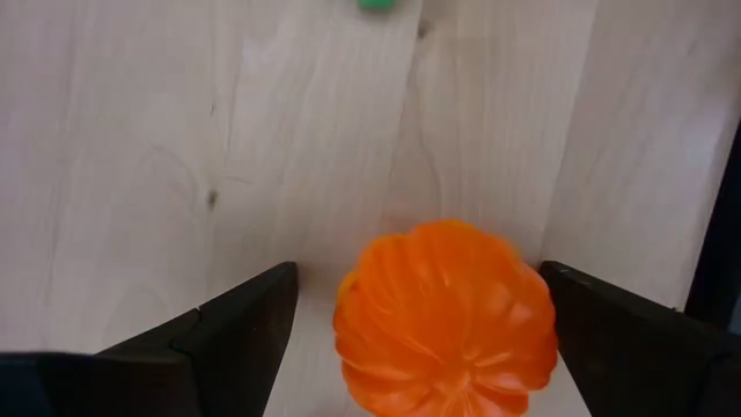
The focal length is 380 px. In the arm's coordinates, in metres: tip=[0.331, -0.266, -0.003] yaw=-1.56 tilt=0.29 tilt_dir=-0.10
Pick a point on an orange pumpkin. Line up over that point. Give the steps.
Orange pumpkin: at (446, 335)
Where the gripper would land: (408, 278)
Gap right in the picture ~ 0.005 m
Gap up in the picture ~ -0.005 m
Picture right, in the arm's axes = (cos(yaw), sin(yaw)) = (cos(-1.56), sin(-1.56)) = (0.011, -1.000)
Picture up, in the arm's axes = (-sin(yaw), cos(yaw)) = (1.000, 0.011)
Move = gap right * picture right + gap up * picture up = 0.005 * (0.011, -1.000) + (-0.005) * (1.000, 0.011) = (-0.005, -0.005) m
Goal = tip + move = (0.331, -0.266) + (-0.005, -0.005) = (0.326, -0.271) m
Distance to move = sqrt((-0.005)**2 + (-0.005)**2) = 0.007 m
Lined up before the move (within 0.02 m)? 0.007 < 0.02, so yes
